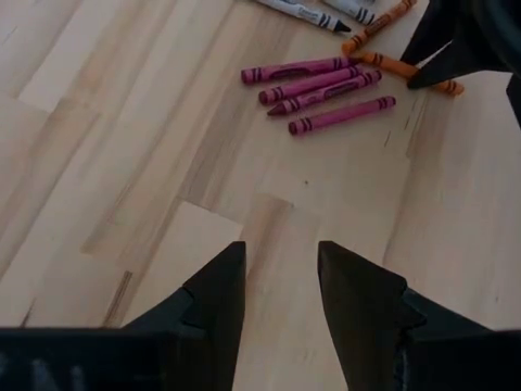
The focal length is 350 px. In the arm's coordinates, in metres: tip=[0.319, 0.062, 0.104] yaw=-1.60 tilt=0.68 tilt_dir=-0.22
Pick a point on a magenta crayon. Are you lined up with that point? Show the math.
Magenta crayon: at (310, 124)
Spot straight below the gripper: (247, 286)
Error right in the image ≈ 0.041 m
Error up in the image ≈ 0.106 m
Image right, in the arm's axes = (cos(yaw), sin(yaw)) = (cos(-1.60), sin(-1.60)) = (-0.029, -1.000)
Image up, in the arm's axes = (-sin(yaw), cos(yaw)) = (1.000, -0.029)
Move = error right · image right + error up · image up = 0.041 · (-0.029, -1.000) + 0.106 · (1.000, -0.029) = (0.105, -0.044) m
New position = tip + move = (0.319, 0.062) + (0.105, -0.044) = (0.424, 0.018) m
Distance to move = √(0.105² + (-0.044)²) = 0.114 m
Lined up (within 0.02 m)? 0.114 ≥ 0.02, so no
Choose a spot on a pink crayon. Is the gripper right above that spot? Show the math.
Pink crayon: at (305, 68)
Spot straight below the gripper: (247, 286)
Error right in the image ≈ 0.039 m
Error up in the image ≈ 0.149 m
Image right, in the arm's axes = (cos(yaw), sin(yaw)) = (cos(-1.60), sin(-1.60)) = (-0.029, -1.000)
Image up, in the arm's axes = (-sin(yaw), cos(yaw)) = (1.000, -0.029)
Move = error right · image right + error up · image up = 0.039 · (-0.029, -1.000) + 0.149 · (1.000, -0.029) = (0.148, -0.043) m
New position = tip + move = (0.319, 0.062) + (0.148, -0.043) = (0.467, 0.019) m
Distance to move = √(0.148² + (-0.043)²) = 0.154 m
Lined up (within 0.02 m)? 0.154 ≥ 0.02, so no
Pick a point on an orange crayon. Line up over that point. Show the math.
Orange crayon: at (354, 43)
Spot straight below the gripper: (247, 286)
Error right in the image ≈ 0.076 m
Error up in the image ≈ 0.173 m
Image right, in the arm's axes = (cos(yaw), sin(yaw)) = (cos(-1.60), sin(-1.60)) = (-0.029, -1.000)
Image up, in the arm's axes = (-sin(yaw), cos(yaw)) = (1.000, -0.029)
Move = error right · image right + error up · image up = 0.076 · (-0.029, -1.000) + 0.173 · (1.000, -0.029) = (0.171, -0.081) m
New position = tip + move = (0.319, 0.062) + (0.171, -0.081) = (0.490, -0.019) m
Distance to move = √(0.171² + (-0.081)²) = 0.189 m
Lined up before the move (within 0.02 m)? 0.189 ≥ 0.02, so no
